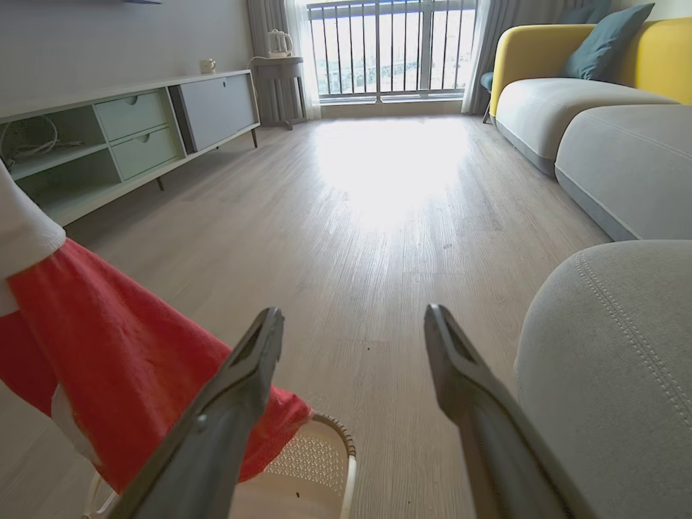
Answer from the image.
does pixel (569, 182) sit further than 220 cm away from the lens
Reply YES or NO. NO
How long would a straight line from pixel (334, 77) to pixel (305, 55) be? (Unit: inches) 17.3 in
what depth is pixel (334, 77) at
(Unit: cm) 340.5 cm
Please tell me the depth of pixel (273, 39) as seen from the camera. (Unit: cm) 280.0 cm
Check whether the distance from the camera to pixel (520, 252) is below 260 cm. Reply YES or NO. YES
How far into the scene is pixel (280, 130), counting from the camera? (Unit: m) 3.031 m
